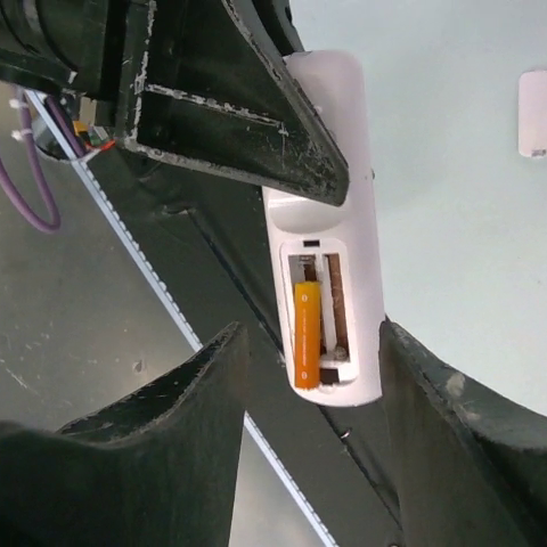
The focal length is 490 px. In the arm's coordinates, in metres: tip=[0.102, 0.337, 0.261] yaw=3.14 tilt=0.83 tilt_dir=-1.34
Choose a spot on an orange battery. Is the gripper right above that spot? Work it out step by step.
Orange battery: at (309, 287)
Going straight down, the gripper lands at: (344, 308)
Error right in the picture ≈ -0.013 m
Error up in the picture ≈ 0.008 m
Picture right, in the arm's axes = (cos(yaw), sin(yaw)) = (cos(3.14), sin(3.14)) = (-1.000, 0.002)
Picture up, in the arm's axes = (-sin(yaw), cos(yaw)) = (-0.002, -1.000)
Move = error right × picture right + error up × picture up = -0.013 × (-1.000, 0.002) + 0.008 × (-0.002, -1.000) = (0.013, -0.008) m
Goal = tip + move = (0.102, 0.337) + (0.013, -0.008) = (0.115, 0.329) m
Distance to move = √(0.013² + (-0.008)²) = 0.015 m
Lined up (within 0.02 m)? 0.015 < 0.02, so yes
